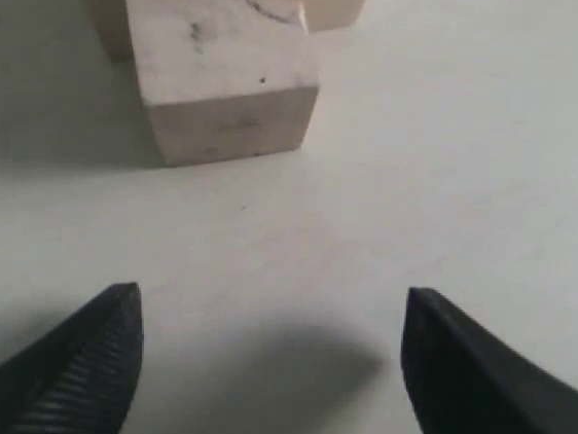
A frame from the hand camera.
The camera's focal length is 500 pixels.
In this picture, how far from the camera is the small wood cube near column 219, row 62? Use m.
Approximately 0.110 metres
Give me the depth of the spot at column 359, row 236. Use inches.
Approximately 5.6 inches
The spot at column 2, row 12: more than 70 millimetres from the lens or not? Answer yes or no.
Yes
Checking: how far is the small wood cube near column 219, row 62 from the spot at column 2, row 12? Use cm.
Approximately 8.6 centimetres
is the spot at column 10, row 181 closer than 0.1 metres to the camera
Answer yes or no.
No
